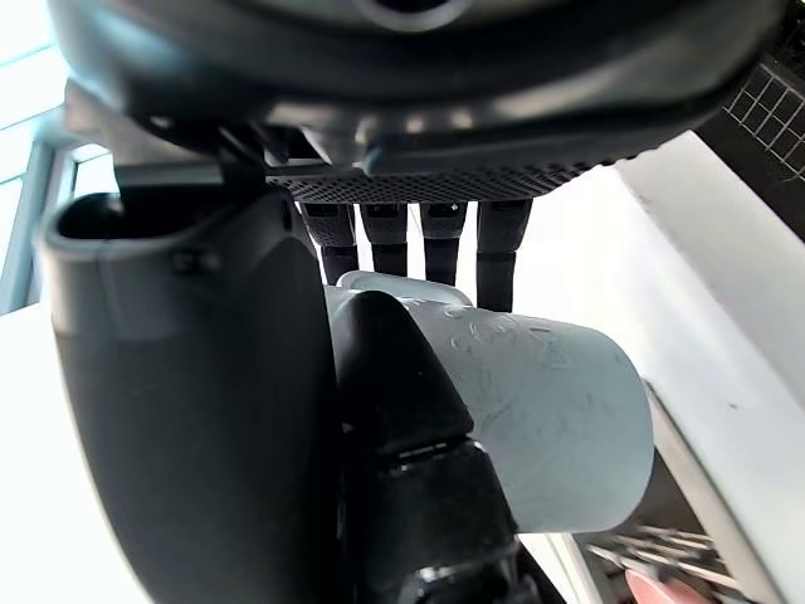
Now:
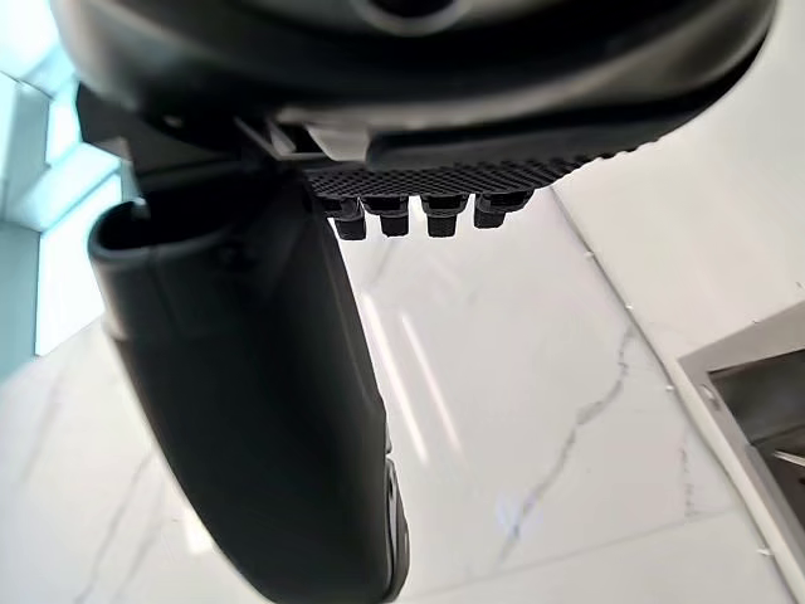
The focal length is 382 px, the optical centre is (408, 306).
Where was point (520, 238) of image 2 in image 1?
hidden
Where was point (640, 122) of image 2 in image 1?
on the gripper
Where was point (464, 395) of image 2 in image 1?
hidden
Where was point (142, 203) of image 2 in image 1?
on the gripper
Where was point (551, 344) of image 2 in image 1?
hidden
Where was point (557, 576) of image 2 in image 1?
out of view
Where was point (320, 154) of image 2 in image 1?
on the gripper
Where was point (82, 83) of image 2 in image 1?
on the gripper
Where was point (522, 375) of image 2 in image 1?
hidden
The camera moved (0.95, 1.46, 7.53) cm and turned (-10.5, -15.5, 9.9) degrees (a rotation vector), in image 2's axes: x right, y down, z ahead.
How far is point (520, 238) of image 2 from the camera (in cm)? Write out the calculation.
Same point in image 1: hidden, so can't triangulate
Depth by eye: about 63.0 cm
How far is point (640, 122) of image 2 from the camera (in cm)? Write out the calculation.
Same point in image 1: it moves with the camera, so can't triangulate
Depth by eye: about 5.3 cm
